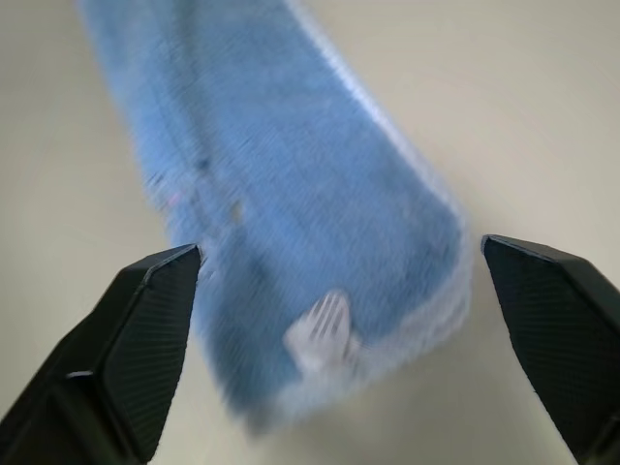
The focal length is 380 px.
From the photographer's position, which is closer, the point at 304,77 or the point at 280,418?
the point at 280,418

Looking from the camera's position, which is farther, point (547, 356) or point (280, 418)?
point (280, 418)

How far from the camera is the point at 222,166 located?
0.14m

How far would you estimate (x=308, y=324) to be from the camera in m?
0.12

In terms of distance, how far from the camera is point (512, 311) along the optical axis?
3.46 inches

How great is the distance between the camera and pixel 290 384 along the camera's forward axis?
0.377ft

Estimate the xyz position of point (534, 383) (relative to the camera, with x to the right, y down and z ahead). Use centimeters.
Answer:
(4.8, 3.2, 7.9)

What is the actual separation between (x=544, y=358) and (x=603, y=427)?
1.5 cm

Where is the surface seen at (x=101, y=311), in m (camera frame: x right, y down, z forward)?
(-0.034, 0.013, 0.064)

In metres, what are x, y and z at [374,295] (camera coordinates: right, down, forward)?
(0.023, 0.021, 0.128)

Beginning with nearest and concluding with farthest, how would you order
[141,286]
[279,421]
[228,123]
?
[141,286]
[279,421]
[228,123]

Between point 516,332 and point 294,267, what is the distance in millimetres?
68

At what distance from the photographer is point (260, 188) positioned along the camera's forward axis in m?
0.14

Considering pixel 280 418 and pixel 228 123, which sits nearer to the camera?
pixel 280 418

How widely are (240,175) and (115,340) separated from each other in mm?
90

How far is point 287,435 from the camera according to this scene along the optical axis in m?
0.11

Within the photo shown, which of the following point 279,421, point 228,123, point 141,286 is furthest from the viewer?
point 228,123

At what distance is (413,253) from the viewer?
0.447 ft

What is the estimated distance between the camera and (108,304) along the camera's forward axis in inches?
2.56

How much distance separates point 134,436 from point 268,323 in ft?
0.20

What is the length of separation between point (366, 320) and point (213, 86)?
4.54 inches

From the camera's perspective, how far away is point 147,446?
0.218ft

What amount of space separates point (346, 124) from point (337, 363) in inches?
3.92
